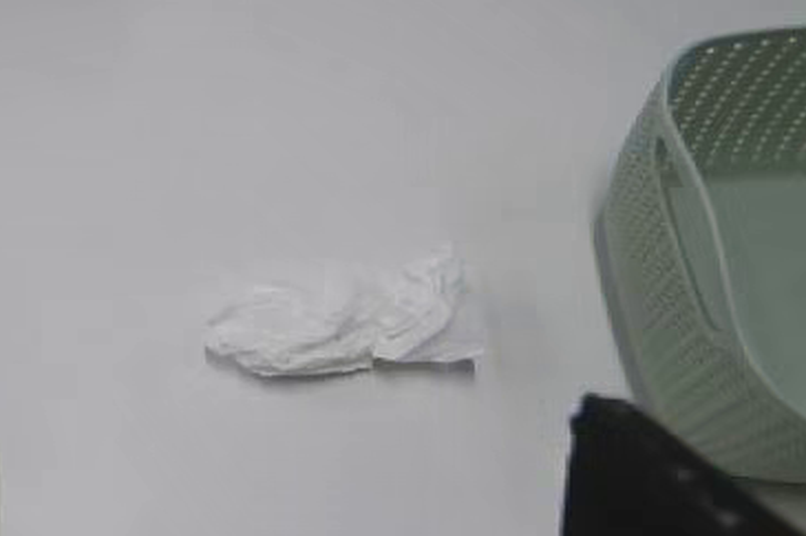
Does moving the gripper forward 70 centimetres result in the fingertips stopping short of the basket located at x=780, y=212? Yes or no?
no
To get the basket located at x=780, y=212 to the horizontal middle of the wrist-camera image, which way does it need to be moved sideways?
left
